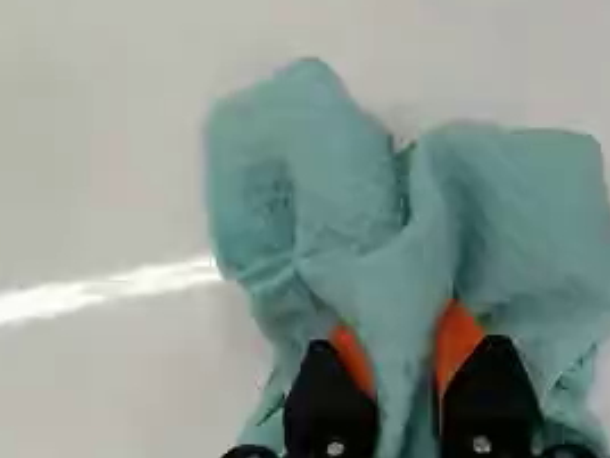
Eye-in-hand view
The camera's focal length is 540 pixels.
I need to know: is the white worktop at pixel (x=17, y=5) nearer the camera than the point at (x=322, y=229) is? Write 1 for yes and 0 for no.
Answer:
0
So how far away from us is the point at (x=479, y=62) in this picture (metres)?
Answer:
0.227m
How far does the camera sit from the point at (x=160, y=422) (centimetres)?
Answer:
22.0cm
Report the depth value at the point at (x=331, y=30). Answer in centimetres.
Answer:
24.2cm
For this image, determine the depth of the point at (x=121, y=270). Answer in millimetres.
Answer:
236mm
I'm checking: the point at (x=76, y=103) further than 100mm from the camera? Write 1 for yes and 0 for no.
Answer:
1
